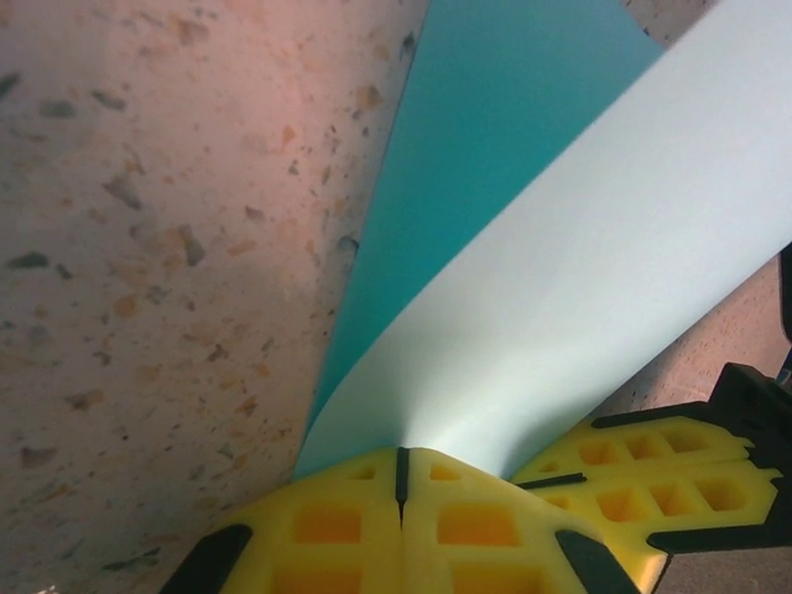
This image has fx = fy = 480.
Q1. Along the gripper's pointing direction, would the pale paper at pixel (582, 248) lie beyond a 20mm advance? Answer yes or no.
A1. Yes.

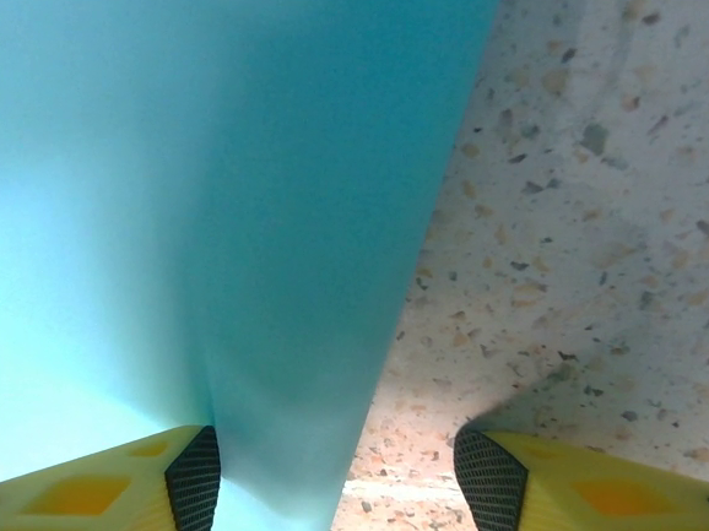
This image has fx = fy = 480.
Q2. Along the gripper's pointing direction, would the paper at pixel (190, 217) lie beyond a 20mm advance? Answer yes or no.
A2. No.

